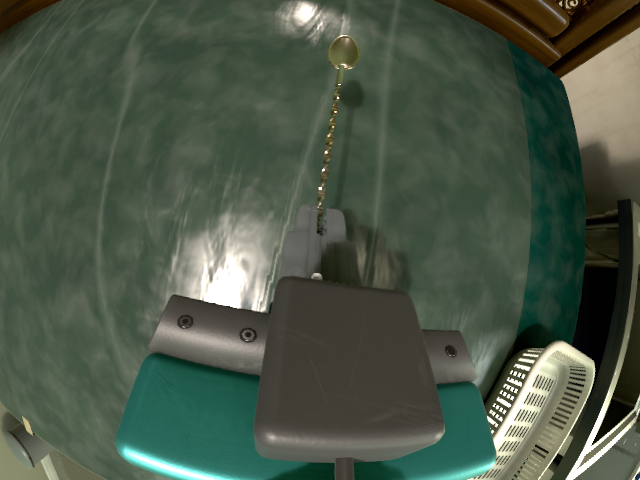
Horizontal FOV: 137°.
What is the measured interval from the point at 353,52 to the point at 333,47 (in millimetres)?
16

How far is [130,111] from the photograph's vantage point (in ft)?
0.792

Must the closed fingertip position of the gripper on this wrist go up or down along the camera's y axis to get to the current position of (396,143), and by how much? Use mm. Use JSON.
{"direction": "up", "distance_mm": 99}

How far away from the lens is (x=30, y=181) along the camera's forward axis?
0.215 metres

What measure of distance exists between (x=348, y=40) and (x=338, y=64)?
0.029m

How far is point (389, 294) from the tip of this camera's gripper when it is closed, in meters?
0.105

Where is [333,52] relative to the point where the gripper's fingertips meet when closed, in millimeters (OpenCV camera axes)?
(12, -140, 17)

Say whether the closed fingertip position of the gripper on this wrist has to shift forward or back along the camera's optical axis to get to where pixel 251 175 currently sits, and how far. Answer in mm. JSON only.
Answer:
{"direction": "forward", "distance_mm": 97}

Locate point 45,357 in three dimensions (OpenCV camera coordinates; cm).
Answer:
(-38.3, 16.4, 20.3)

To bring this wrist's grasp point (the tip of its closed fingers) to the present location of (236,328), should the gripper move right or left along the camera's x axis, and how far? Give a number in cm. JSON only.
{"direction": "left", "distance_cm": 2.1}

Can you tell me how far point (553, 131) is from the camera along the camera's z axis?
12.61 inches

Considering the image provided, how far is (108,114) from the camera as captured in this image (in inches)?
9.34

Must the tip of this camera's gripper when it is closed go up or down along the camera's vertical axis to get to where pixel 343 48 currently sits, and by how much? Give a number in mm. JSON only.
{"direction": "up", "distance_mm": 147}

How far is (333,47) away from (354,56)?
0.061 feet

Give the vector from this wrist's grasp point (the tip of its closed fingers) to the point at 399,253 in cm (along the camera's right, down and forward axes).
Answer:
(8.4, 2.2, 10.9)

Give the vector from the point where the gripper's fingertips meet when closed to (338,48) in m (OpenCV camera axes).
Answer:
(0.016, -0.146, 0.018)

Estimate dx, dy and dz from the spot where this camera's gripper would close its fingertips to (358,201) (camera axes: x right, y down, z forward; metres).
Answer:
(0.040, -0.031, 0.108)

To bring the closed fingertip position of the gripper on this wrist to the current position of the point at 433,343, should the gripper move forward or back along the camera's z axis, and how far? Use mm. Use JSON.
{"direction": "back", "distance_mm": 84}

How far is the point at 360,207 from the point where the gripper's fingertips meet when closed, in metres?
0.118

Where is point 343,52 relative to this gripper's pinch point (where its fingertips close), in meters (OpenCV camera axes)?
(0.020, -0.142, 0.019)
